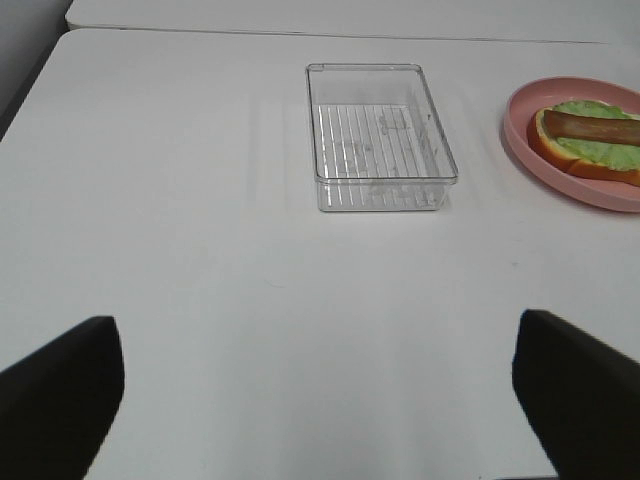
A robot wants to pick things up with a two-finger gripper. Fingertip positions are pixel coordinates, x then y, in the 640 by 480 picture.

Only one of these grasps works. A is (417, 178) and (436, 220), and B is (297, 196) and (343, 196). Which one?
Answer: A

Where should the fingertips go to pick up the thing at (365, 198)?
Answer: [[289, 155], [337, 154]]

